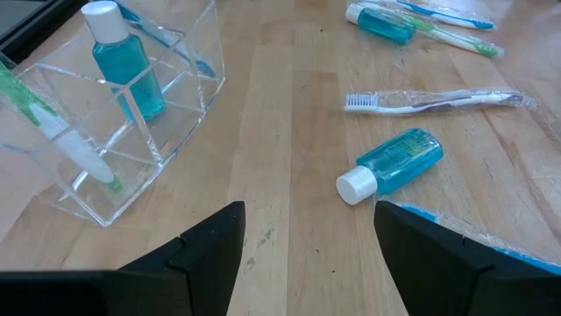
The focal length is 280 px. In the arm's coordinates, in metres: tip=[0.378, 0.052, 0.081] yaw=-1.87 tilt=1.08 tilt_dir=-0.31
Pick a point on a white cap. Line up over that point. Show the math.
White cap: pixel (357, 183)
Going straight down, the gripper lands at: (296, 285)
Error right in the picture ≈ 0.043 m
Error up in the picture ≈ 0.060 m
Picture right, in the arm's axes = (cos(yaw), sin(yaw)) = (cos(-1.87), sin(-1.87)) = (-0.295, -0.956)
Picture up, in the arm's axes = (-sin(yaw), cos(yaw)) = (0.956, -0.295)
Move = error right × picture right + error up × picture up = 0.043 × (-0.295, -0.956) + 0.060 × (0.956, -0.295) = (0.045, -0.059) m
New position = tip + move = (0.378, 0.052) + (0.045, -0.059) = (0.423, -0.007) m
Distance to move = √(0.045² + (-0.059)²) = 0.074 m
Lined up before the move (within 0.02 m)? 0.074 ≥ 0.02, so no
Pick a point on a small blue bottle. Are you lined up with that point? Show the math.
Small blue bottle: pixel (400, 159)
Going straight down, the gripper lands at: (296, 285)
Error right in the picture ≈ 0.079 m
Error up in the picture ≈ 0.084 m
Picture right, in the arm's axes = (cos(yaw), sin(yaw)) = (cos(-1.87), sin(-1.87)) = (-0.295, -0.956)
Picture up, in the arm's axes = (-sin(yaw), cos(yaw)) = (0.956, -0.295)
Move = error right × picture right + error up × picture up = 0.079 × (-0.295, -0.956) + 0.084 × (0.956, -0.295) = (0.057, -0.100) m
New position = tip + move = (0.378, 0.052) + (0.057, -0.100) = (0.435, -0.048) m
Distance to move = √(0.057² + (-0.100)²) = 0.115 m
Lined up (within 0.02 m)? 0.115 ≥ 0.02, so no
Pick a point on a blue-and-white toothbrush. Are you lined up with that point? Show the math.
Blue-and-white toothbrush: pixel (472, 23)
Going straight down, the gripper lands at: (296, 285)
Error right in the picture ≈ 0.244 m
Error up in the picture ≈ 0.331 m
Picture right, in the arm's axes = (cos(yaw), sin(yaw)) = (cos(-1.87), sin(-1.87)) = (-0.295, -0.956)
Picture up, in the arm's axes = (-sin(yaw), cos(yaw)) = (0.956, -0.295)
Move = error right × picture right + error up × picture up = 0.244 × (-0.295, -0.956) + 0.331 × (0.956, -0.295) = (0.244, -0.331) m
New position = tip + move = (0.378, 0.052) + (0.244, -0.331) = (0.622, -0.279) m
Distance to move = √(0.244² + (-0.331)²) = 0.411 m
Lined up (within 0.02 m)? 0.411 ≥ 0.02, so no
